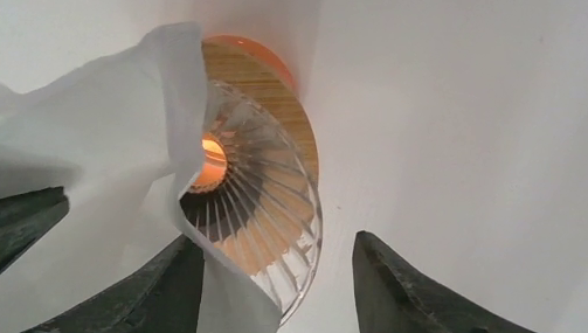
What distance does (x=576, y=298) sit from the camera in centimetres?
37.6

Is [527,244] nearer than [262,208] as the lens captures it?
No

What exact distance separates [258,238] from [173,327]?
0.097 meters

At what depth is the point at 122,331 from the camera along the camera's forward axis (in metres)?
0.076

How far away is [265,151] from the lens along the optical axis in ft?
0.617

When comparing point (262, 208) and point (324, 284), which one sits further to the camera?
point (324, 284)

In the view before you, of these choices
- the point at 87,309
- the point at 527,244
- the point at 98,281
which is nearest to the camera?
the point at 87,309

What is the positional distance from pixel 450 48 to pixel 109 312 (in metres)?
0.285

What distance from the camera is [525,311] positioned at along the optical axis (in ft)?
1.244

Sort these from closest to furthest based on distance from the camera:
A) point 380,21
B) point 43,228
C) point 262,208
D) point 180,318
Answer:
point 180,318 → point 43,228 → point 262,208 → point 380,21

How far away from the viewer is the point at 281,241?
199 mm

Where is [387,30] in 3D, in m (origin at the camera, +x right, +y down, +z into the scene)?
(0.057, -0.083, 0.315)

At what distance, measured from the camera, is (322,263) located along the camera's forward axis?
36.5 cm

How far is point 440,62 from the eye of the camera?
321 mm

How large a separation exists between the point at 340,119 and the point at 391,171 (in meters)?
0.050

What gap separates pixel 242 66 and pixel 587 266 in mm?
317

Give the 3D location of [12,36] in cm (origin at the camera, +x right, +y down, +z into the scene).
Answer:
(-17.6, -8.1, 31.2)

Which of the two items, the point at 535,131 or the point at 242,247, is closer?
the point at 242,247

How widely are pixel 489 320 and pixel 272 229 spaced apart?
121 mm

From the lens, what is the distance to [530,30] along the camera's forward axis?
1.037 ft

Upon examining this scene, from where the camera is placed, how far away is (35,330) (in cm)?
7.6

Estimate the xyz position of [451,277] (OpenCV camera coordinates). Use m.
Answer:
(0.115, 0.082, 0.369)

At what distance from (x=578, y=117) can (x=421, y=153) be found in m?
0.104
